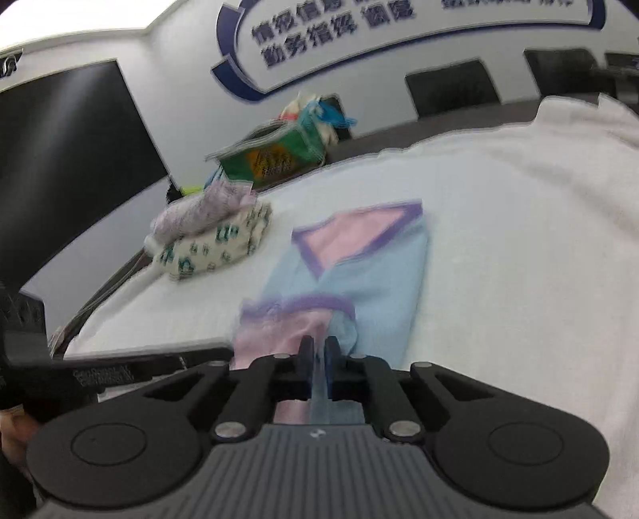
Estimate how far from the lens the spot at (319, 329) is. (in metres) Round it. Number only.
0.16

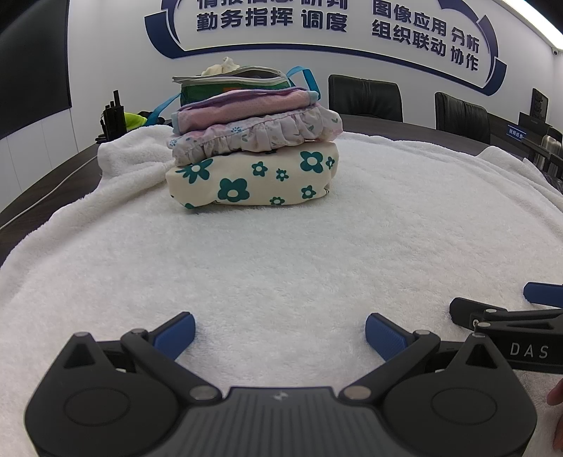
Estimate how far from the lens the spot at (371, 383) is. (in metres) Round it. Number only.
0.06

